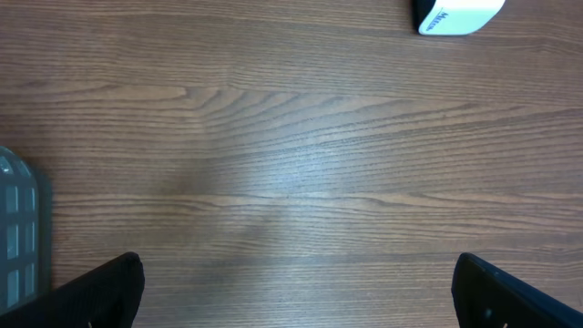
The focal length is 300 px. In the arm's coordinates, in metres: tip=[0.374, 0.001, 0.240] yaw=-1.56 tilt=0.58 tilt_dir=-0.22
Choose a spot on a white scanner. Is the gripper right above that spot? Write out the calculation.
White scanner: pixel (448, 17)
Spot straight below the gripper: (259, 218)
Offset right in the picture ≈ 0.221 m
Offset up in the picture ≈ 0.242 m
Picture right, in the arm's axes = (cos(yaw), sin(yaw)) = (cos(-1.56), sin(-1.56)) = (0.011, -1.000)
Picture up, in the arm's axes = (-sin(yaw), cos(yaw)) = (1.000, 0.011)
Move = offset right · picture right + offset up · picture up = 0.221 · (0.011, -1.000) + 0.242 · (1.000, 0.011) = (0.244, -0.218) m
Goal = tip + move = (0.374, 0.001) + (0.244, -0.218) = (0.618, -0.217) m
Length of the move = √(0.244² + (-0.218)²) = 0.327 m
Lined up (within 0.02 m)? 0.327 ≥ 0.02, so no
